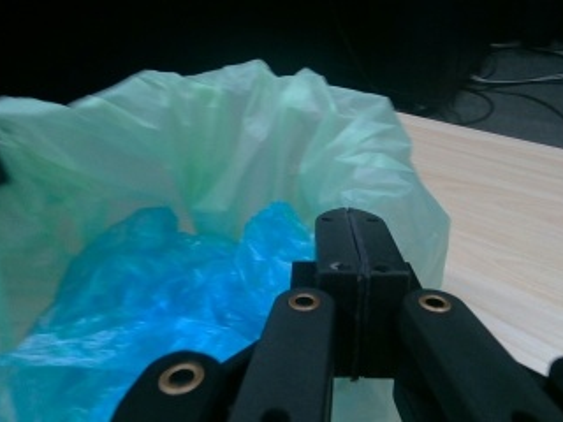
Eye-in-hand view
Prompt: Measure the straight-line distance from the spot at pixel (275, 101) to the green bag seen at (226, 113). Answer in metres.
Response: approx. 0.027 meters

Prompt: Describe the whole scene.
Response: A black gripper reaches over a pale green, translucent plastic bag that is open at the top, with crumpled blue plastic inside it. The bag is beside a light wood-look surface. The background is mostly dark, with a few cables on a grey floor.

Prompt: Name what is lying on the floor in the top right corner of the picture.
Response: Some cables

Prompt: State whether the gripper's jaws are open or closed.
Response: The gripper's jaws are closed together.

